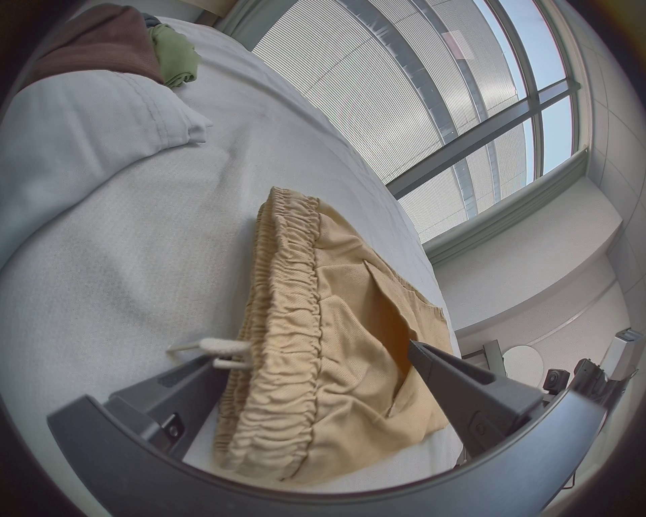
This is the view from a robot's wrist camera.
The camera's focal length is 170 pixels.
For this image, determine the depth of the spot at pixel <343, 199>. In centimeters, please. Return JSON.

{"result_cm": 28.0}

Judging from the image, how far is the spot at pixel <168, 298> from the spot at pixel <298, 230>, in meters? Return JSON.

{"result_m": 0.074}

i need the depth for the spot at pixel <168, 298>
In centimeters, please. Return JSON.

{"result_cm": 6.4}

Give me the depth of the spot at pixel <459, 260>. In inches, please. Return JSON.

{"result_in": 63.6}

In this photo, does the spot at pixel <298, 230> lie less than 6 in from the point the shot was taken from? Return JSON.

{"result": true}

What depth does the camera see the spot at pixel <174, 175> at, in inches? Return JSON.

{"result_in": 3.4}

